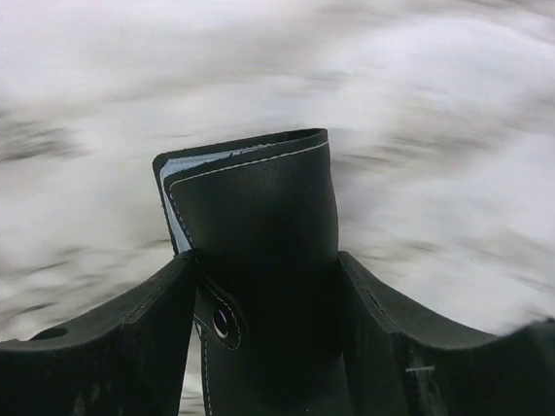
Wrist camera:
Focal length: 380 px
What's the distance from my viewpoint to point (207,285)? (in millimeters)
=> It's 134 mm away.
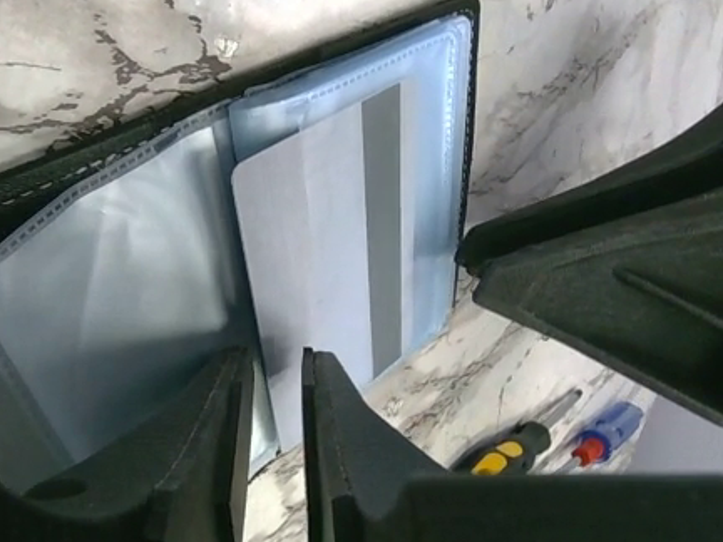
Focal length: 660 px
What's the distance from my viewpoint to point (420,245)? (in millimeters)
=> It's 187 mm away.
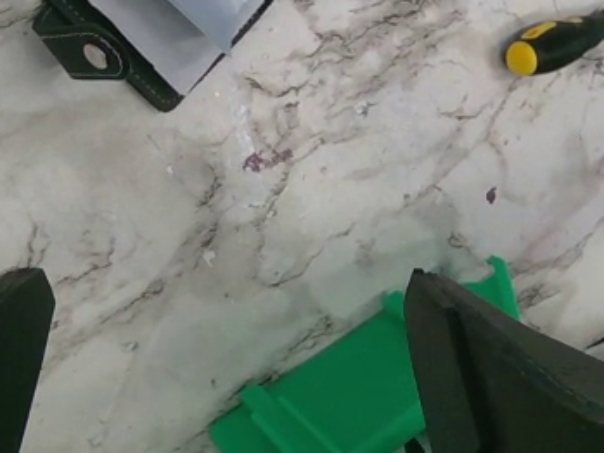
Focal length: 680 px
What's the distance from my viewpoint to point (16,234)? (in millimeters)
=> It's 259 mm away.
